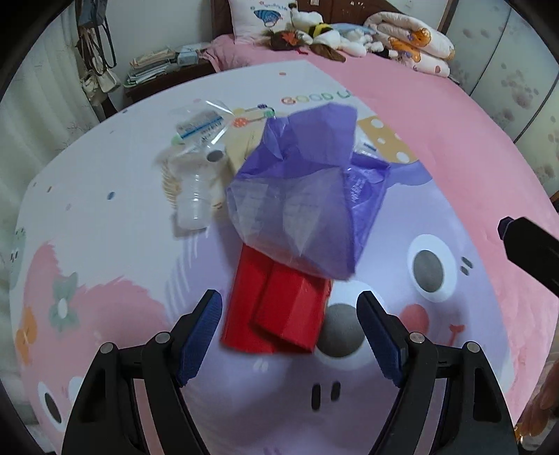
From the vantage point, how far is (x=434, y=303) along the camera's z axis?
5.96 inches

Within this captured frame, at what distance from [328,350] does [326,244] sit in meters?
0.08

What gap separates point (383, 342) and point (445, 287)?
136 mm

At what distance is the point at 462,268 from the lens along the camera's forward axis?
0.549ft

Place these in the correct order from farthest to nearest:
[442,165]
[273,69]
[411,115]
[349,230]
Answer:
[411,115], [442,165], [273,69], [349,230]

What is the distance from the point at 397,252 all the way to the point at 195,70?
1111mm

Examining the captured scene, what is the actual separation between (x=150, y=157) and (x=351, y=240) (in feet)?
0.75

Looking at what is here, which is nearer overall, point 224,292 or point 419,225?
point 224,292

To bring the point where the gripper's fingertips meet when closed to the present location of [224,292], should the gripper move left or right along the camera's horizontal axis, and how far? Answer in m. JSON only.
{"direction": "left", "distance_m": 0.045}

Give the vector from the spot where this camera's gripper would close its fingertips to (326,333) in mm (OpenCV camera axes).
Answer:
(26, 32, 8)

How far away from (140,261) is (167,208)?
0.05 meters

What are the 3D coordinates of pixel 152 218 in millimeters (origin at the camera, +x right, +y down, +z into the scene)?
(-122, -18, 164)

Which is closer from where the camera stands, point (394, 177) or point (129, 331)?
point (129, 331)

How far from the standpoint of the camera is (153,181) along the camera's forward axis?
180mm

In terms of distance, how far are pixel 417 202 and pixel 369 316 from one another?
6.26 inches

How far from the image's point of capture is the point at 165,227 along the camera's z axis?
0.16 meters

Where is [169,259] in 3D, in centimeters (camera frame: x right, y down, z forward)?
(-9.4, 1.6, 15.1)

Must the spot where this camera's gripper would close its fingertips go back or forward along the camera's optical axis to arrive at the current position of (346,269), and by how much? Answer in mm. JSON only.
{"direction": "back", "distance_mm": 33}

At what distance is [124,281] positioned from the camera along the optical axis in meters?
0.14

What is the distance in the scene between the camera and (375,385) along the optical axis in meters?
0.12

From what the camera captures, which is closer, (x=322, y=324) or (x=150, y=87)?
(x=322, y=324)

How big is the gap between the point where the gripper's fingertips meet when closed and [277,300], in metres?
0.02

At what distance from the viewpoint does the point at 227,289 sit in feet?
0.48

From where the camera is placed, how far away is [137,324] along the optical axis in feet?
0.41

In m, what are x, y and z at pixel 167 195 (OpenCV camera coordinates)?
(-0.113, -0.040, 0.175)

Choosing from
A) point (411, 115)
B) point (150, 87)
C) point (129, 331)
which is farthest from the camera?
point (150, 87)

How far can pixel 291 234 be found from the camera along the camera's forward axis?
0.11 meters
